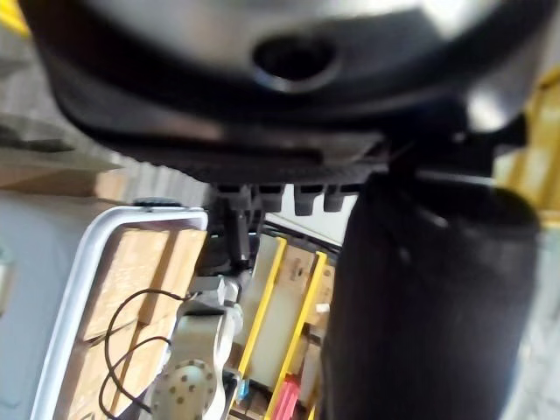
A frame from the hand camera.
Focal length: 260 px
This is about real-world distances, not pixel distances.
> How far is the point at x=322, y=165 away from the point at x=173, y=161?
37 mm
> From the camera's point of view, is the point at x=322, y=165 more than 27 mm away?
Yep
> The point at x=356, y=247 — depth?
63 mm
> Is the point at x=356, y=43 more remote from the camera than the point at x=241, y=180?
Nope
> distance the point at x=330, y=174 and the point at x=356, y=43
37 mm
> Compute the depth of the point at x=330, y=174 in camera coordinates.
77 mm
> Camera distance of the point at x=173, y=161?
66 mm
